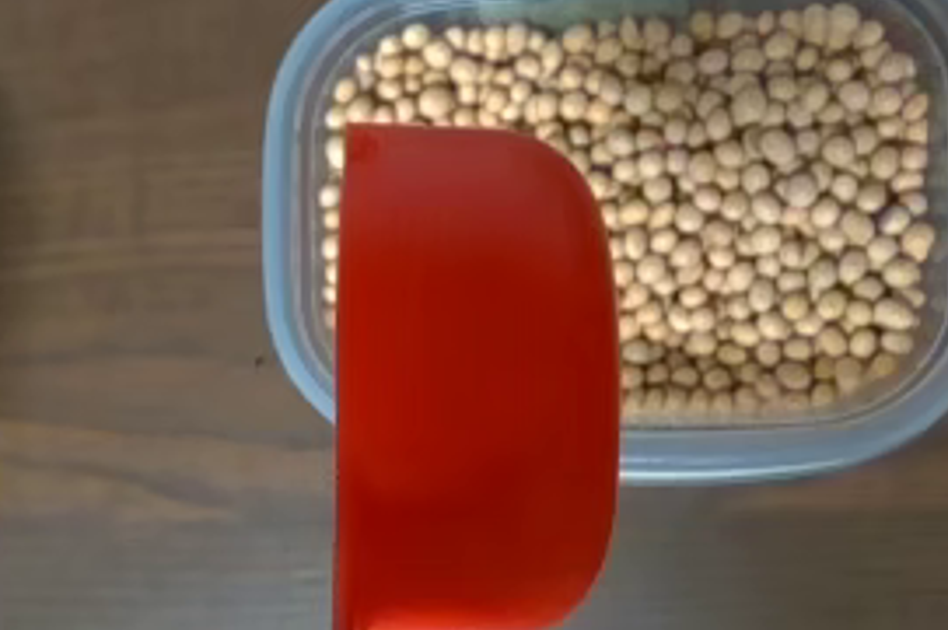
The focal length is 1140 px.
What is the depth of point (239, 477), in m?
0.347
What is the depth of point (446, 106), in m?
0.274
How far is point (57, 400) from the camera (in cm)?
36.4
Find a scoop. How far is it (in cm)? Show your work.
Position in the image: (474, 278)
Edges: (339, 443), (619, 447)
Size in the image = √((619 - 339)² + (447 - 443)²) = 280 px
True size ≈ 2.6 cm
Distance from the camera = focal length · true size / size in the image = 1140 · 2.6 / 280 = 10.6 cm
